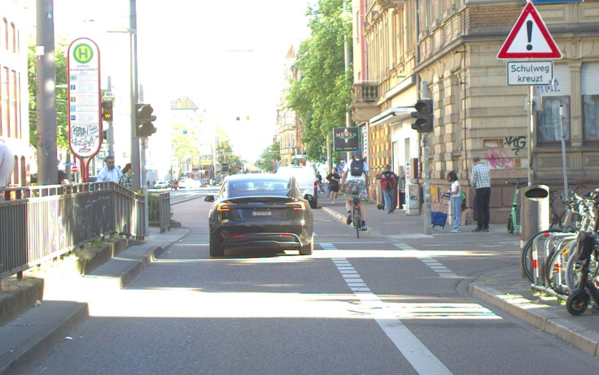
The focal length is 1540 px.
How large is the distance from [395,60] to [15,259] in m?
52.7

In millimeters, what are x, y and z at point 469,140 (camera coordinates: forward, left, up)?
(42622, -4693, 1302)

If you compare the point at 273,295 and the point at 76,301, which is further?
the point at 273,295

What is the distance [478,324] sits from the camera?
51.1 feet

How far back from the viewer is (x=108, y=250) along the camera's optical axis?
856 inches

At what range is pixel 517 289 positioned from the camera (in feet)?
62.3

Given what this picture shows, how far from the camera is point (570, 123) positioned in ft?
128

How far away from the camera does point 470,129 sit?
42577 millimetres

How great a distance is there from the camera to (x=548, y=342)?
14.0m

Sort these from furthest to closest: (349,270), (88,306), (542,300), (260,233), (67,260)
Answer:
(260,233)
(349,270)
(67,260)
(542,300)
(88,306)

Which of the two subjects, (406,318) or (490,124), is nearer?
(406,318)

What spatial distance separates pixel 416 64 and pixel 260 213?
101 feet

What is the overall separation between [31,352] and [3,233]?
2.30 m

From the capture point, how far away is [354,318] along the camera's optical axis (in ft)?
53.6

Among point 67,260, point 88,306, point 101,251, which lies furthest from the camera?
point 101,251

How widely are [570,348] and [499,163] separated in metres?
25.4

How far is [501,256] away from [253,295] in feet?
27.1

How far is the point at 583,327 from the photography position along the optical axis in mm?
14281

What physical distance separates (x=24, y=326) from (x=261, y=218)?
40.3 feet

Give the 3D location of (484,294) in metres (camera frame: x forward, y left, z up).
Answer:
(19.97, -2.41, -1.38)

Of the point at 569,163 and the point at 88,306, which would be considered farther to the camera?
the point at 569,163

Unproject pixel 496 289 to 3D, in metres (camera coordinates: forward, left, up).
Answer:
(19.32, -2.47, -1.27)

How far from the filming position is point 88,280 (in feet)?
62.6
